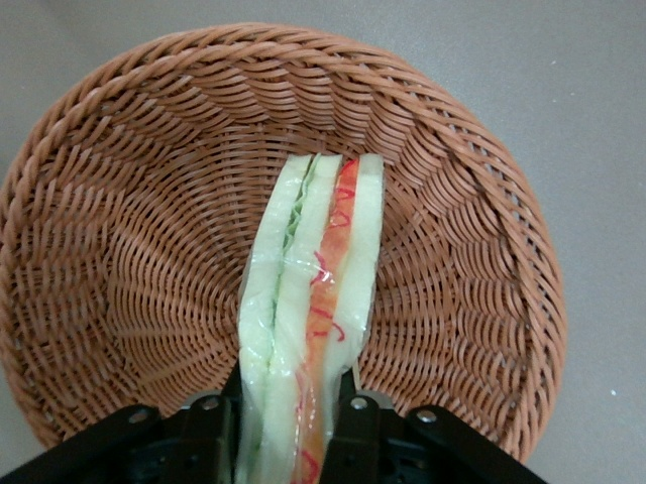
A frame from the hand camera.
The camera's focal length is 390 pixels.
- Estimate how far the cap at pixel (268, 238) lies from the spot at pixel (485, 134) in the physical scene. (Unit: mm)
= Not in this picture
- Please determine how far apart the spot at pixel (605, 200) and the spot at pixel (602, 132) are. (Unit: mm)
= 36
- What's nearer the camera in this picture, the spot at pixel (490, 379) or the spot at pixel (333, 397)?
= spot at pixel (333, 397)
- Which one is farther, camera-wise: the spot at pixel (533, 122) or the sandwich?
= spot at pixel (533, 122)
